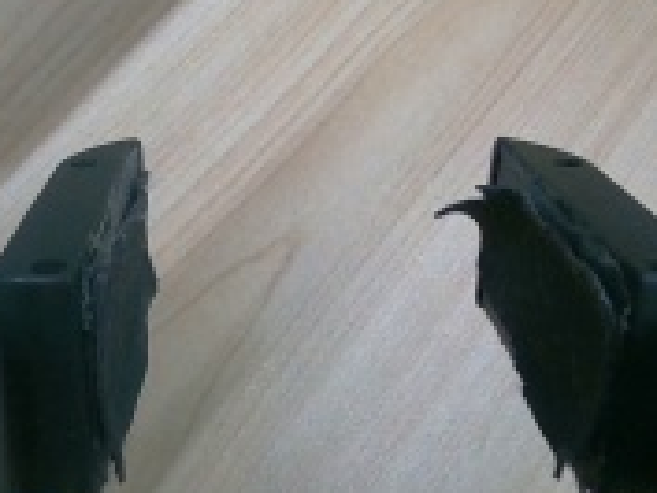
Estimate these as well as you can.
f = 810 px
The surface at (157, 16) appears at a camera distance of 16.4 cm.
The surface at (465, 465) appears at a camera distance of 16.3 cm.
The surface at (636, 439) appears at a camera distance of 8.4 cm.
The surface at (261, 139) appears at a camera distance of 16.5 cm.
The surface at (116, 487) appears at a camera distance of 14.4 cm.
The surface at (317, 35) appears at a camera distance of 17.3 cm.
